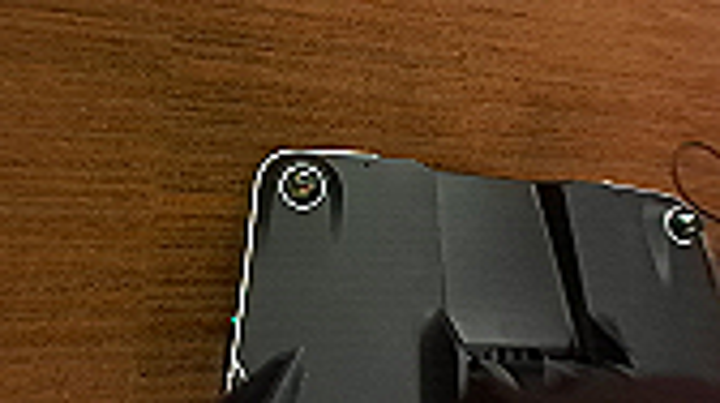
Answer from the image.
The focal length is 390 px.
closer one (the spot at pixel column 83, row 285, the spot at pixel column 610, row 220) = The spot at pixel column 610, row 220.
closer one (the spot at pixel column 563, row 345, the spot at pixel column 70, row 79) = The spot at pixel column 563, row 345.
closer one (the spot at pixel column 40, row 122, the spot at pixel column 705, row 362) = The spot at pixel column 705, row 362.
